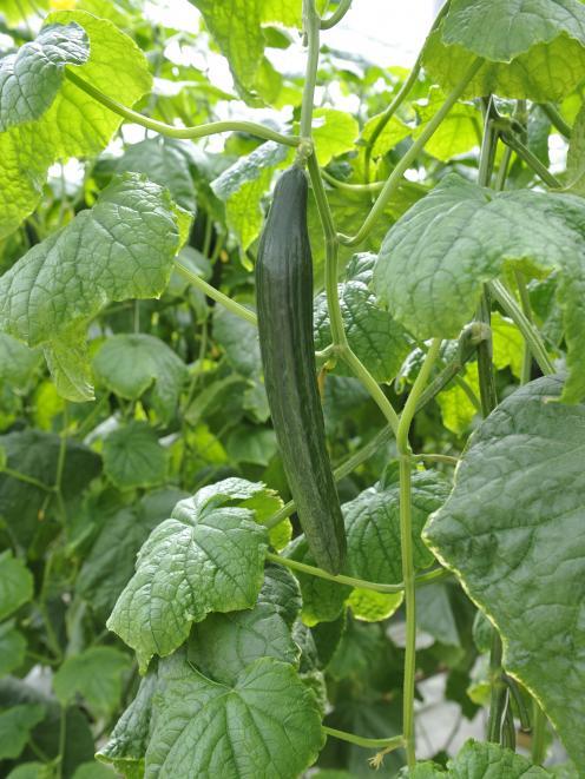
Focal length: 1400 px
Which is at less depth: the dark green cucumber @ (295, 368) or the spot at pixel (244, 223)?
The nearer one is the dark green cucumber @ (295, 368).
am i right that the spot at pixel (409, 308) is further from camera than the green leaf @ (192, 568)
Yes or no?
No.
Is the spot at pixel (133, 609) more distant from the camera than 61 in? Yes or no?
No.
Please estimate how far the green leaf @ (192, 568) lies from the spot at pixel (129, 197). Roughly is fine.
Roughly 12 in in a straight line.
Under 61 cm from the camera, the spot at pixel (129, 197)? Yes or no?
No.
